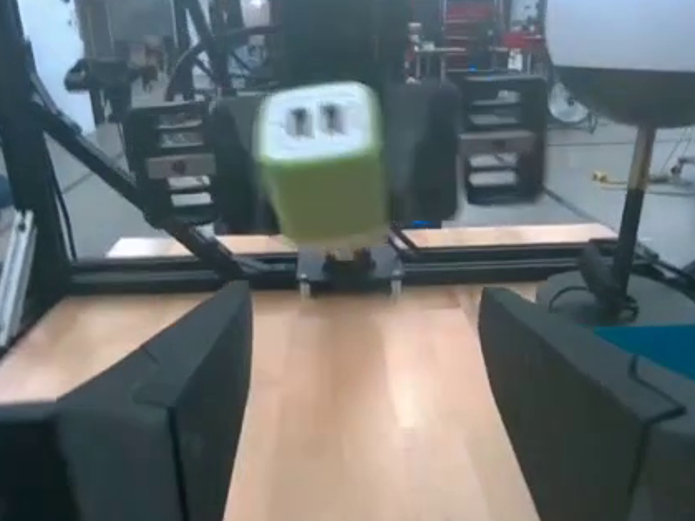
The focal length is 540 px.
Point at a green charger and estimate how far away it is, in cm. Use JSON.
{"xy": [319, 125], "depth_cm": 14.7}
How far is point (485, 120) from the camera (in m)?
0.242
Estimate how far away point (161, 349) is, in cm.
7.3
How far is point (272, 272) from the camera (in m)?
0.655
